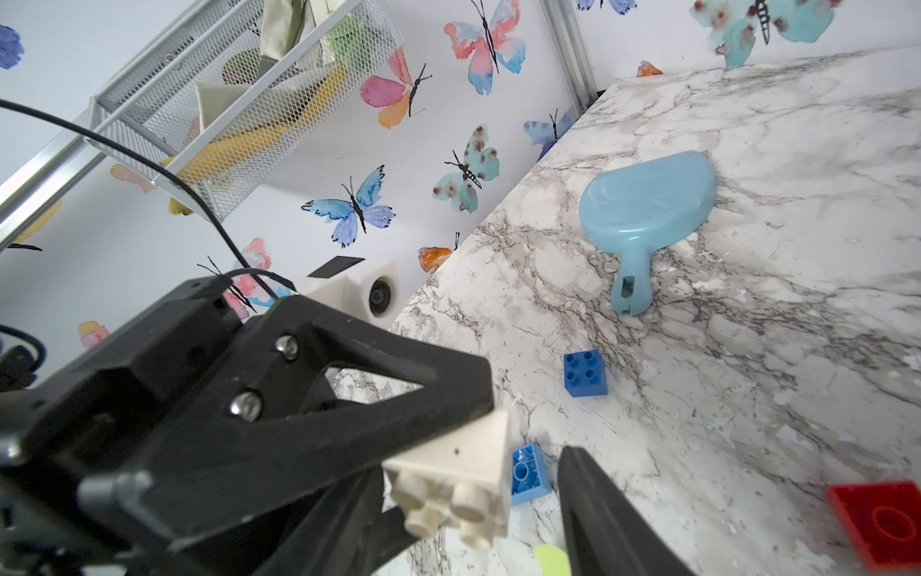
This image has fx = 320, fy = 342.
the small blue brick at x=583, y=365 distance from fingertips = 218 millimetres
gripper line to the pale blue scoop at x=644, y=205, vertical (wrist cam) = Up: 7 millimetres
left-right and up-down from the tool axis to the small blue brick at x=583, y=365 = Right: 105 millimetres / down: 98 millimetres
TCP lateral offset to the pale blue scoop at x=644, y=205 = Right: 189 millimetres
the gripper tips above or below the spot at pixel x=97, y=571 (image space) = Above
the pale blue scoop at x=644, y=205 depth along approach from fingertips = 281 millimetres
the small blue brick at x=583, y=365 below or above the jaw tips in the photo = Above
